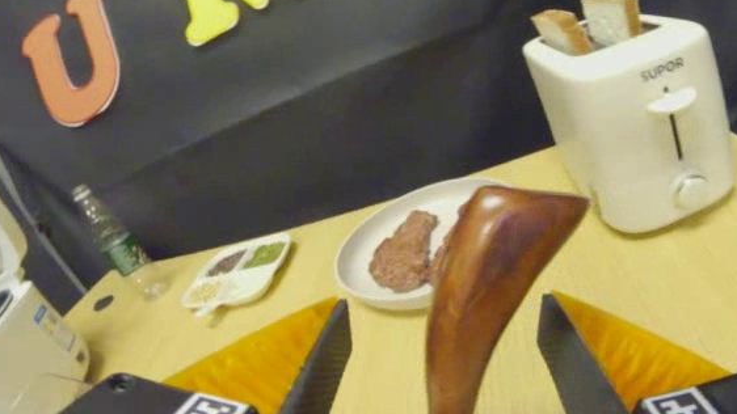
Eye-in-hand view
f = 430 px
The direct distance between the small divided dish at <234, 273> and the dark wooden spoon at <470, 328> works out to 50.2 centimeters.
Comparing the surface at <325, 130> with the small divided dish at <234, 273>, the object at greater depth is the surface at <325, 130>.
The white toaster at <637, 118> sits 23.5 centimeters from the camera.
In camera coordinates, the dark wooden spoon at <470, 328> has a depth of 9.6 centimeters.
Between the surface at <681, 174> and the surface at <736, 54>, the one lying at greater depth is the surface at <736, 54>.
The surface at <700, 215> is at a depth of 26.9 centimeters.
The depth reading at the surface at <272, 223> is 79.7 centimeters.
